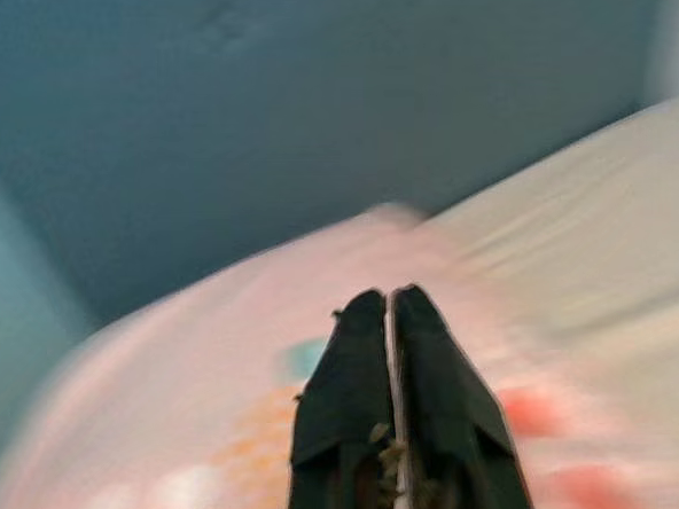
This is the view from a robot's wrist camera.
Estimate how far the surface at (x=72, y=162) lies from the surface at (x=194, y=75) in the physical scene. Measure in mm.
127 millimetres

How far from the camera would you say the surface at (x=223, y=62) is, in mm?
414 millimetres

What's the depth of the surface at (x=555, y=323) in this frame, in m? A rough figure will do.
0.41 metres

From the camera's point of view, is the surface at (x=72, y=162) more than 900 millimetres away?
nope

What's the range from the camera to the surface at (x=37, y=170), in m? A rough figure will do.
0.39 metres

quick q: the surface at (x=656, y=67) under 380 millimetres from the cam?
nope

